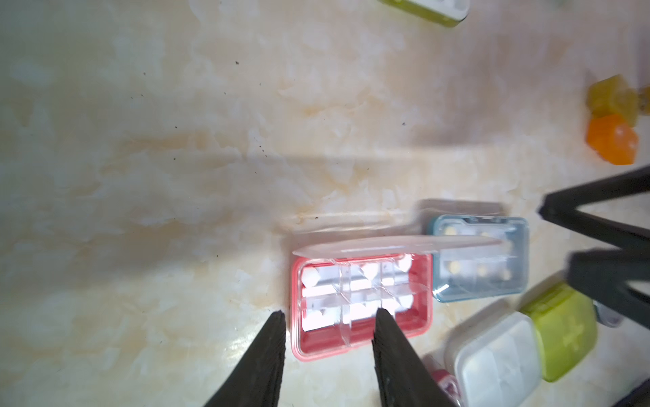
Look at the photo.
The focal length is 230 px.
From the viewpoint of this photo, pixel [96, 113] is 13.0 centimetres away.
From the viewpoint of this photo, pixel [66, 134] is 12.5 centimetres away.
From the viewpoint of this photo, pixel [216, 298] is 14.8 centimetres away.
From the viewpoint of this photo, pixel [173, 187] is 14.0 centimetres away.
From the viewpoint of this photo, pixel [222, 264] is 15.0 centimetres away.
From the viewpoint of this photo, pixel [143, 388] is 13.5 centimetres away.
